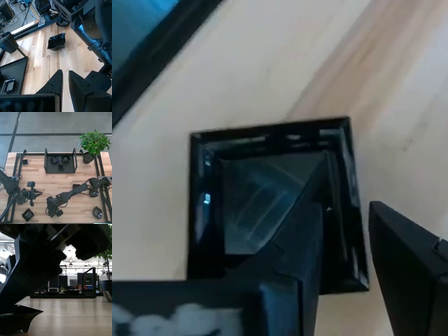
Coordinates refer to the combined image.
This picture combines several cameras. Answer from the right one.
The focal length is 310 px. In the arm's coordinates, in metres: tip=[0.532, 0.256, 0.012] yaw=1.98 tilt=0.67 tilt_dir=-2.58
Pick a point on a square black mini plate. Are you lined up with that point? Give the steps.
Square black mini plate: at (260, 187)
Spot straight below the gripper: (352, 218)
Error right in the image ≈ -0.035 m
Error up in the image ≈ 0.012 m
Image right, in the arm's axes = (cos(yaw), sin(yaw)) = (cos(1.98), sin(1.98)) = (-0.398, 0.917)
Image up, in the arm's axes = (-sin(yaw), cos(yaw)) = (-0.917, -0.398)
Move = error right · image right + error up · image up = -0.035 · (-0.398, 0.917) + 0.012 · (-0.917, -0.398) = (0.003, -0.037) m
Goal = tip + move = (0.532, 0.256) + (0.003, -0.037) = (0.535, 0.219) m
Length of the move = √(0.003² + (-0.037)²) = 0.037 m
Lined up (within 0.02 m)? 0.037 ≥ 0.02, so no
